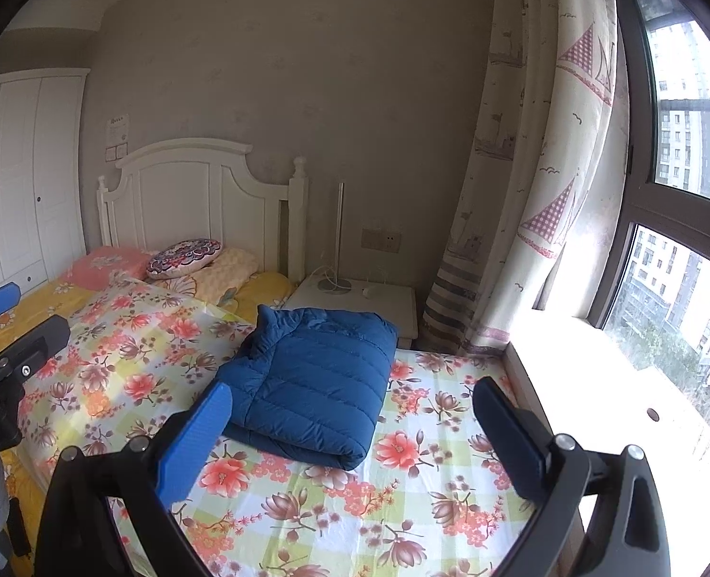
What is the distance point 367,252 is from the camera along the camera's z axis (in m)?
1.309

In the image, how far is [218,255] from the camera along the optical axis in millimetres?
1278

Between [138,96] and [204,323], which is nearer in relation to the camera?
[204,323]

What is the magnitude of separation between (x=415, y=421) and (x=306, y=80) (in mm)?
1322

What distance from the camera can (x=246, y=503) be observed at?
31.6 cm

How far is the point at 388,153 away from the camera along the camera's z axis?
1126mm

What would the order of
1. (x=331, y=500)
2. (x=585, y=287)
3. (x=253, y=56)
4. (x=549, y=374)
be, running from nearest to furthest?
1. (x=331, y=500)
2. (x=549, y=374)
3. (x=585, y=287)
4. (x=253, y=56)

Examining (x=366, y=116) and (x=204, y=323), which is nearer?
(x=204, y=323)

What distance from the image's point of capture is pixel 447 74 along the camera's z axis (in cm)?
93.1

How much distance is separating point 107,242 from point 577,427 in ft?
8.296

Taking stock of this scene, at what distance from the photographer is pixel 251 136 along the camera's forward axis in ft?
3.880

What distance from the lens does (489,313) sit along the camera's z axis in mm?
590

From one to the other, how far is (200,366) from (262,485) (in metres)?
0.315

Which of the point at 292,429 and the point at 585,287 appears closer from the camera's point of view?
the point at 292,429

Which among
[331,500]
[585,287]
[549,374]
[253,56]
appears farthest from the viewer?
[253,56]

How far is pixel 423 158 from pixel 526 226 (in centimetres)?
75.3

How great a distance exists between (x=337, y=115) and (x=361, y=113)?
0.340ft

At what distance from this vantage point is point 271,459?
15.56 inches

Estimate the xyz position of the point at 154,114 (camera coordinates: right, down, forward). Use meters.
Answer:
(-1.150, -1.021, 1.186)

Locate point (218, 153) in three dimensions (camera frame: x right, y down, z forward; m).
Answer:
(-0.647, -0.650, 1.199)

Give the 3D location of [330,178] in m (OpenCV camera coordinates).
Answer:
(-0.103, -0.473, 1.206)

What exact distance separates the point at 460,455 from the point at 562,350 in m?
0.409

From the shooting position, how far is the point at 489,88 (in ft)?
2.552
